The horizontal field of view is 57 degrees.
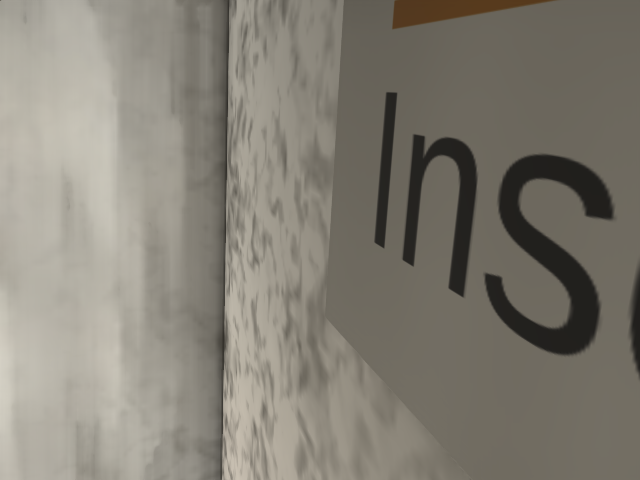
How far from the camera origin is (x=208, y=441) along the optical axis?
601 mm

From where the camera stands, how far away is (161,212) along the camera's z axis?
52.8 centimetres

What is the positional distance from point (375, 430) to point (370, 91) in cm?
13.5

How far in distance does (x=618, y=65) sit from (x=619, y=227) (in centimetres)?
3.2

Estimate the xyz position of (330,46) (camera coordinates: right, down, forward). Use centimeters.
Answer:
(0.5, -9.0, 27.5)

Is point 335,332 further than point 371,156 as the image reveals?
Yes

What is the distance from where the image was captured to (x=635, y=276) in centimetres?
11.5

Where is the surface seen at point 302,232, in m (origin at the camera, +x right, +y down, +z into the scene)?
(-0.010, -0.004, 0.325)

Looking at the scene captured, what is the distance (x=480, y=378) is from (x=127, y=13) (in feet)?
1.426

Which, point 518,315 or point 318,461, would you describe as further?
point 318,461

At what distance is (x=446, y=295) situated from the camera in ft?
0.592

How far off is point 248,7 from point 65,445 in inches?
16.71

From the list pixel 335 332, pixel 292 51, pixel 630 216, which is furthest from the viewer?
pixel 292 51

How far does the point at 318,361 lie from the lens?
30.5 cm

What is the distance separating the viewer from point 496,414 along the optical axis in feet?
0.519

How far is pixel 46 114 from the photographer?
47.9cm

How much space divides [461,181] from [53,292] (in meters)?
0.444

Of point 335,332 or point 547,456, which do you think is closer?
point 547,456

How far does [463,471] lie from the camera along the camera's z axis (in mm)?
178

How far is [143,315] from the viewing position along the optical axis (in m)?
0.546

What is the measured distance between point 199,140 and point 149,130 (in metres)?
0.043

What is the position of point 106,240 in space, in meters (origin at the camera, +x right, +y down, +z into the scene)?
(-0.187, 0.000, 0.519)

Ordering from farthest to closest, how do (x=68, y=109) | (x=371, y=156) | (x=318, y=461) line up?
1. (x=68, y=109)
2. (x=318, y=461)
3. (x=371, y=156)
